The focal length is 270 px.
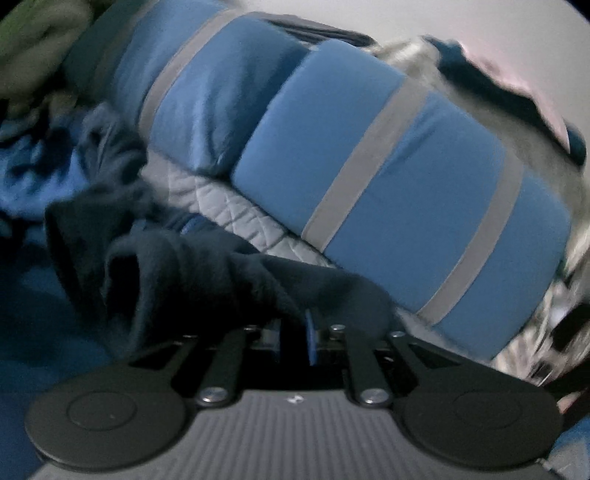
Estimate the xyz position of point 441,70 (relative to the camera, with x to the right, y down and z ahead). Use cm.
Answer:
(27.4, -34.0, 37.9)

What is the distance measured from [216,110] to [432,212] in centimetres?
37.2

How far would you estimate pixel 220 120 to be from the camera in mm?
402

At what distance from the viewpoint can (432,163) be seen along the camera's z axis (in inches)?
13.64

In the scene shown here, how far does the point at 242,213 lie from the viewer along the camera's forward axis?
1.384 ft

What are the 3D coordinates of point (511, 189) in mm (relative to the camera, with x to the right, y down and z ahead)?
(337, -96, 325)

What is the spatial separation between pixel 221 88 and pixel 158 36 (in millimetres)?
218

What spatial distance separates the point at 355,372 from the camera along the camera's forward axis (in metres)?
0.066

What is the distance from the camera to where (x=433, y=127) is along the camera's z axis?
0.342 m

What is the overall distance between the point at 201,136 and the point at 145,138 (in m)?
0.138

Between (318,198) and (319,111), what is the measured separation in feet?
0.445

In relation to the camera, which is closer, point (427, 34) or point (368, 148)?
point (368, 148)

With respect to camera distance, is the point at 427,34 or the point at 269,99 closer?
the point at 269,99

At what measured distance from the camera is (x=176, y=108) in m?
0.402

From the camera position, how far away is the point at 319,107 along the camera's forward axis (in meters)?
0.376

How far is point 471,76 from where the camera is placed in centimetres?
34.4

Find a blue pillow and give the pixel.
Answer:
(387, 207)

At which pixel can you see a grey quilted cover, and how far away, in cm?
[229,211], 41.2 cm

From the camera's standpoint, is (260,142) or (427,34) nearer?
(260,142)
